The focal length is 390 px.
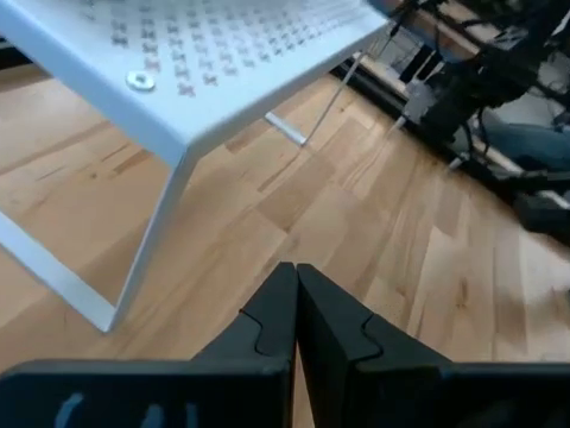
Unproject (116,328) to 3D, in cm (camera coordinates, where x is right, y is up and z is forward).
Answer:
(-9.9, -6.8, 22.1)

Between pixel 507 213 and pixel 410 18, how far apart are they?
115.7 cm

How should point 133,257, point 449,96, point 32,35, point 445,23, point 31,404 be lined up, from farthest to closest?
point 445,23
point 449,96
point 133,257
point 32,35
point 31,404

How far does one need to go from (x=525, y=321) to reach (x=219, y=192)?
14.25 inches

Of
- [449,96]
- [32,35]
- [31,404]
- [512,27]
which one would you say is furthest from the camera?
[449,96]

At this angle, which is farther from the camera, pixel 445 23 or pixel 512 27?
pixel 445 23

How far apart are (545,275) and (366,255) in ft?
1.021

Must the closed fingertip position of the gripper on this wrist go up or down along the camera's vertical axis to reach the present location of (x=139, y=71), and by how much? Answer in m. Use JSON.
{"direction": "up", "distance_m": 0.069}

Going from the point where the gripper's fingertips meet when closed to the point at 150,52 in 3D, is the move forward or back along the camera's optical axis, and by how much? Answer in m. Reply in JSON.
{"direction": "forward", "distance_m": 0.031}

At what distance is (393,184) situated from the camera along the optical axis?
0.492 meters

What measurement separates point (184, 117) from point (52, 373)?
0.344ft

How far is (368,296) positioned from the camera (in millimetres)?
339

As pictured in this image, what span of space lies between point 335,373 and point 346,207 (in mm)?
349

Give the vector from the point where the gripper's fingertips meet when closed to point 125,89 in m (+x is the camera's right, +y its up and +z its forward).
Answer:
(-0.056, 0.060, 0.012)

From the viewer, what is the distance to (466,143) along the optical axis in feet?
2.096

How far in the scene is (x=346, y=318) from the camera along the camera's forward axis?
0.240 ft

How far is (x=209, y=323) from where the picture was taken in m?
0.251

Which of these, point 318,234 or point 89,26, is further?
point 318,234

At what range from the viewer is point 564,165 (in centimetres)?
173.8

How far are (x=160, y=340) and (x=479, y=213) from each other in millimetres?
484

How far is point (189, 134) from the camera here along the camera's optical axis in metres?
0.122

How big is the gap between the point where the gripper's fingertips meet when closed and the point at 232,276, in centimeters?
18.2

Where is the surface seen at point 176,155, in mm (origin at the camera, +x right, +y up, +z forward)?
(-35, 19, 122)

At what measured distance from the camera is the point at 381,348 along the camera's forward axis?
6.2 centimetres

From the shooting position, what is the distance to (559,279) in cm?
53.6

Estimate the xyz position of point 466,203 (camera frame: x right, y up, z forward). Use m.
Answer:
(0.255, 0.014, 0.555)

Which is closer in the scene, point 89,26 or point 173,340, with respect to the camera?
point 89,26
